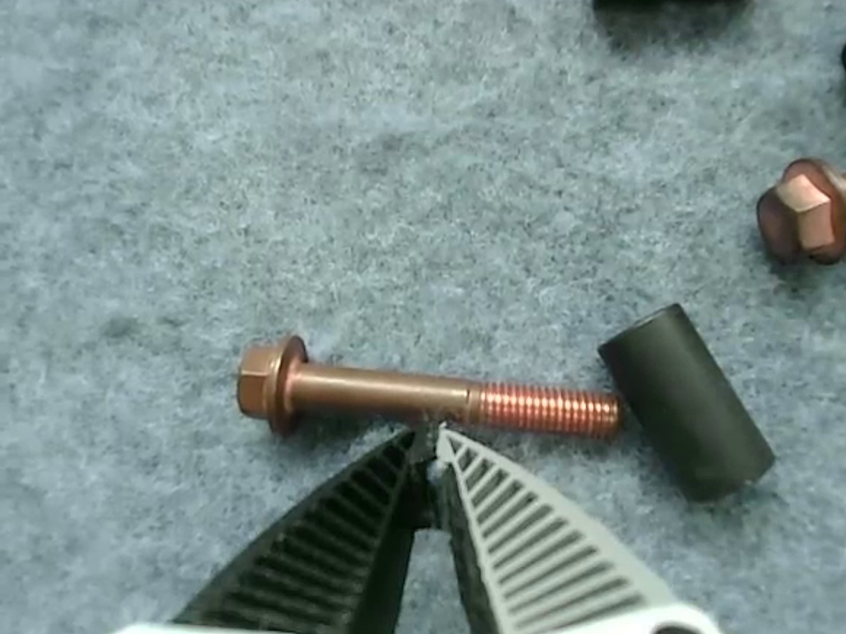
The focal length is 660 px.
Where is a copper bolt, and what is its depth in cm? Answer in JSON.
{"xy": [423, 395], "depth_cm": 12.9}
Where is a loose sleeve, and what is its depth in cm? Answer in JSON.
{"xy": [684, 400], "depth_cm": 12.0}
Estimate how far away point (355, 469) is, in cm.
11.3
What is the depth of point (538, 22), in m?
0.143
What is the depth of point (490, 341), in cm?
13.9
